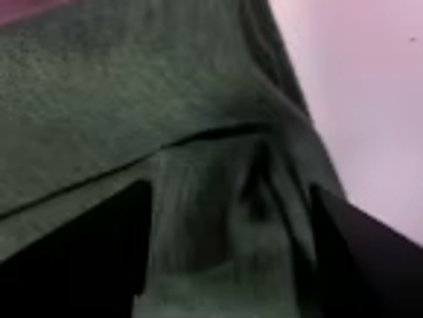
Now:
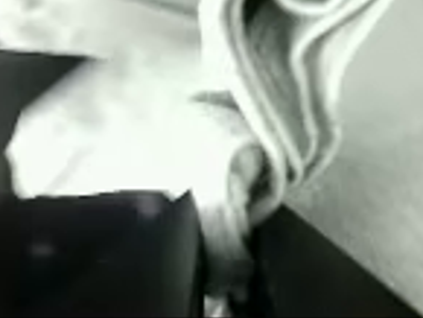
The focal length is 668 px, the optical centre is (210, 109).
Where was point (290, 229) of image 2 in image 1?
on the gripper
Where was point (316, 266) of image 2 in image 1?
on the gripper
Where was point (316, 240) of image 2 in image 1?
on the gripper
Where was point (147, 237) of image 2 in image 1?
on the gripper
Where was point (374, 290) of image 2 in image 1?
on the gripper
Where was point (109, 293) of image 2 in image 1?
on the gripper
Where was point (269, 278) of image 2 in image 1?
on the gripper
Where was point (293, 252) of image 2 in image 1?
on the gripper
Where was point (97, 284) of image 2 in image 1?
on the gripper
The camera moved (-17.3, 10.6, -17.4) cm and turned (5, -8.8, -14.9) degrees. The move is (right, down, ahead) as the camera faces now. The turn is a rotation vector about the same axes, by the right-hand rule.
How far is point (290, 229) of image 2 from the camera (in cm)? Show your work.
Match in image 1: it moves with the camera, so can't triangulate
Estimated depth ≈ 13.2 cm
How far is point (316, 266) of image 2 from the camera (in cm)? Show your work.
Match in image 1: it moves with the camera, so can't triangulate
Estimated depth ≈ 11.3 cm
